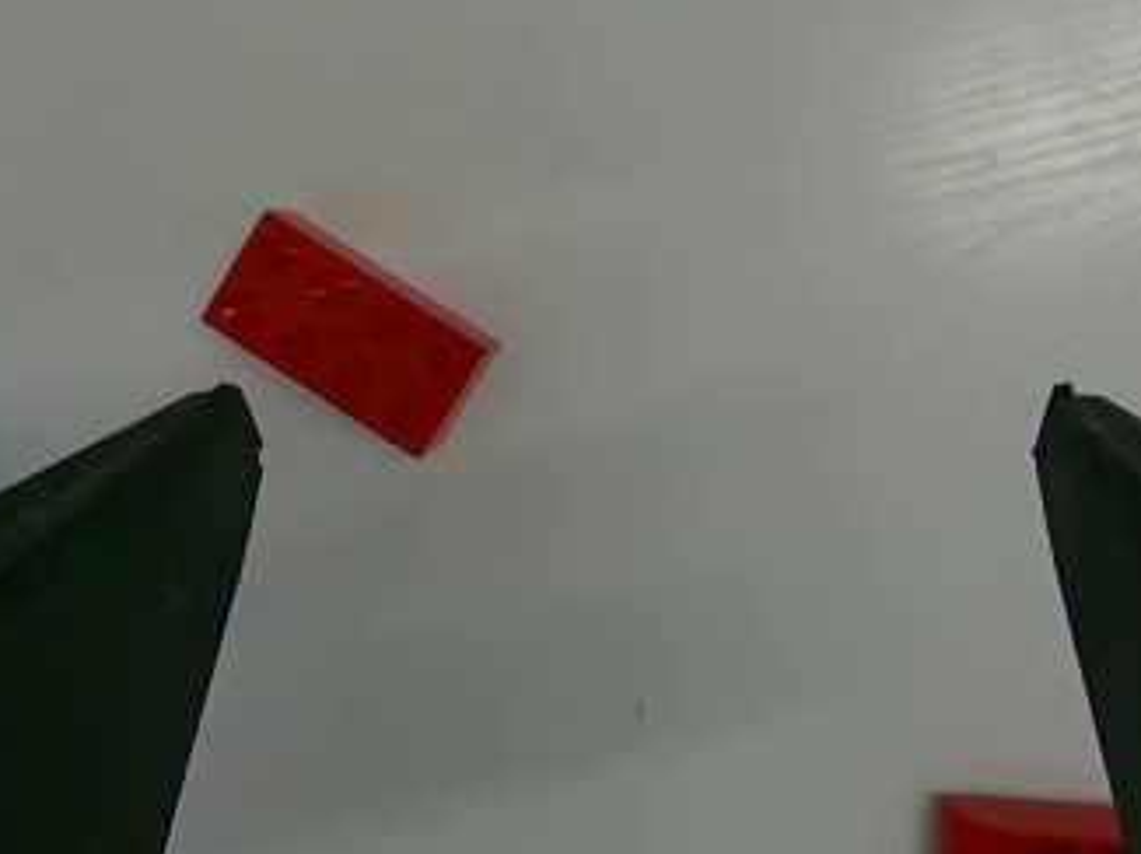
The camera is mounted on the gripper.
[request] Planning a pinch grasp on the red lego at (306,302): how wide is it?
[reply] 3.2 cm
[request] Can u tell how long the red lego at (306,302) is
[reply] 6.3 cm
